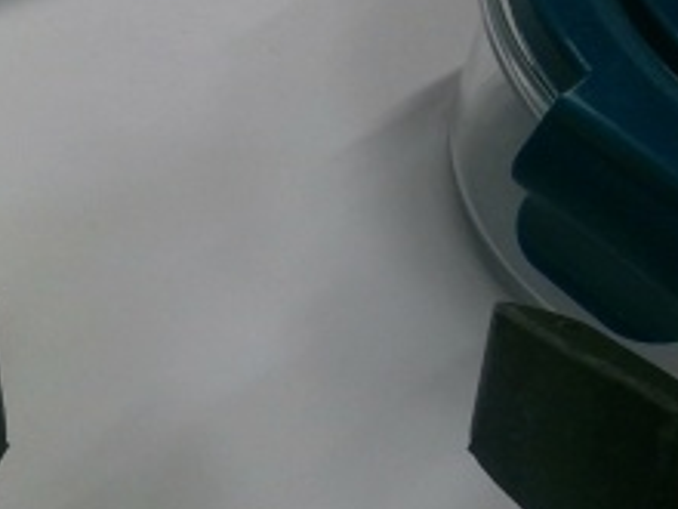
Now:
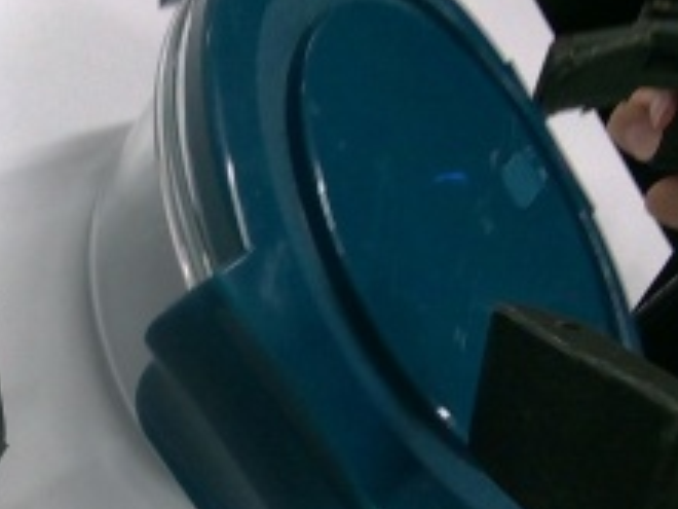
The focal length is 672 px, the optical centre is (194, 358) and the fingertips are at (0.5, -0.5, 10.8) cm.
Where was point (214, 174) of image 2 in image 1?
[543, 32]
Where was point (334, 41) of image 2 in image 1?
out of view
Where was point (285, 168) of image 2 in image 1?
[612, 6]
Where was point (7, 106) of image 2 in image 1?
[360, 85]
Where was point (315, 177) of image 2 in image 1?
[648, 4]
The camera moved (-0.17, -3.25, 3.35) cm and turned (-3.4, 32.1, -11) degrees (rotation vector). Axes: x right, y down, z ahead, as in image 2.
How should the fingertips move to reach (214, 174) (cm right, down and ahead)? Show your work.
Match in image 1: (543, 32)
Lens distortion: small
Corrected for the turn = (543, 32) rotated by (3.4, -32.1, 11) degrees = (197, 59)
Shift in y = 59 − 174 = -115 px
Pixels from centre = 59 − 358 = -299 px
Depth = (focal length × move down − pixels from centre × move ahead) ÷ shift = (672 × (-3.25) − (-299) × 3.35) ÷ (-115) = (-2184 − (-1001.65)) ÷ (-115) = -1182.35 ÷ (-115) = 10.3 cm
Right of the camera = (x − centre x) × depth ÷ focal length = (214 − 194) × 10.3 ÷ 672 = 0.3 cm
Down from the camera = (y − centre y) × depth ÷ focal length = (174 − 358) × 10.3 ÷ 672 = -2.8 cm
Offset = (right, down, depth) − fingertips = (0.3, -2.8, 10.3) − (0.5, -0.5, 10.8) = (-0.2, -2.3, -0.5) cm
Would closing now pinch that exact spot? no
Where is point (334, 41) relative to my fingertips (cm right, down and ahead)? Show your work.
Match in image 1: out of view, so can't triangulate
Depth by eye ≈ 12.1 cm
Right of the camera = (x − centre x) × depth ÷ focal length = (334 − 194) × 12.1 ÷ 672 = 2.5 cm
Down from the camera = (y − centre y) × depth ÷ focal length = (41 − 358) × 12.1 ÷ 672 = -5.7 cm
Offset = (right, down, depth) − fingertips = (2.5, -5.7, 12.1) − (0.5, -0.5, 10.8) = (2.0, -5.2, 1.3) cm
Would closing now pinch that exact spot? no
